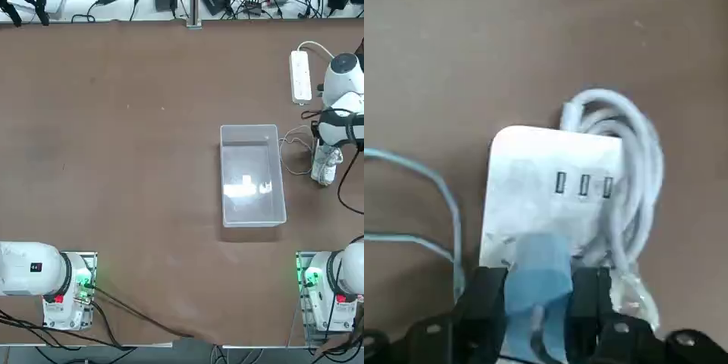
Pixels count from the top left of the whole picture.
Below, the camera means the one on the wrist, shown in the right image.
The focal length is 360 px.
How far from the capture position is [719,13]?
0.827 feet

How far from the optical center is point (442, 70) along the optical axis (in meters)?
0.201

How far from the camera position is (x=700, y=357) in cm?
9.0

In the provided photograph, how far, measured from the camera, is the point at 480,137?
0.214m

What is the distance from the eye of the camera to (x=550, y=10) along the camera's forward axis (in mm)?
214

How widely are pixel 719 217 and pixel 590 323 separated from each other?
215 millimetres

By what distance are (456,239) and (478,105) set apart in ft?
0.269

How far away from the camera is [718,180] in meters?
0.278

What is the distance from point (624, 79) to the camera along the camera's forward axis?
0.777 ft

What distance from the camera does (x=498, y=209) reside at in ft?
0.647

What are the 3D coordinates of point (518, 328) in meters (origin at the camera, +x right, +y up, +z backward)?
(-0.010, -0.054, -0.132)

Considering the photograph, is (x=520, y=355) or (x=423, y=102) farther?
(x=423, y=102)

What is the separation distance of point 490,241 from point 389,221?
0.060 meters

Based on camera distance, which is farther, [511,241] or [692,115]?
[692,115]

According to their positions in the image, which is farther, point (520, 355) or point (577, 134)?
point (577, 134)

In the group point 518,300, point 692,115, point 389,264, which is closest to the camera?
point 518,300

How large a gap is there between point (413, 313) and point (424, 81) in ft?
0.452

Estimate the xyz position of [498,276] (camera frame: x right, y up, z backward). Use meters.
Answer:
(-0.018, -0.036, -0.135)

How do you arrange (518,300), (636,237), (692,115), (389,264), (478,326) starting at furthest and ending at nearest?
(692,115) > (389,264) > (636,237) > (518,300) > (478,326)

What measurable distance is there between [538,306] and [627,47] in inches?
7.13

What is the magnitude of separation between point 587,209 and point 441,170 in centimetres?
8.8

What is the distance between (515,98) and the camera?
0.216 metres

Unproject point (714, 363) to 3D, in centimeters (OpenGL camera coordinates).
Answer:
(4.2, -4.6, -8.7)
